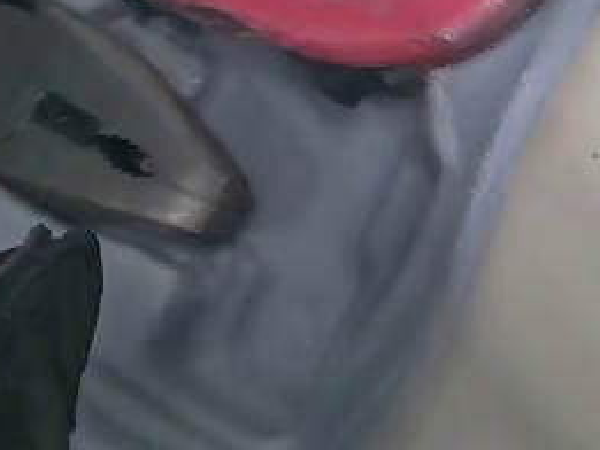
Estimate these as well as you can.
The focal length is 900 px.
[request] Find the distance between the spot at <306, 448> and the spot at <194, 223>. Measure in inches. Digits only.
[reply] 1.4
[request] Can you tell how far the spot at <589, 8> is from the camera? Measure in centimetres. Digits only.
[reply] 12.7
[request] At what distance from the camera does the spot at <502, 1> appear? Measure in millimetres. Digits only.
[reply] 123
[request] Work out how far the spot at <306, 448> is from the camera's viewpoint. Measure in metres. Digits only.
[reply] 0.127
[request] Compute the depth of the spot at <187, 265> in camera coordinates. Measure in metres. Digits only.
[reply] 0.135
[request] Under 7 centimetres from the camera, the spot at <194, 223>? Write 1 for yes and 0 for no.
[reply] 0
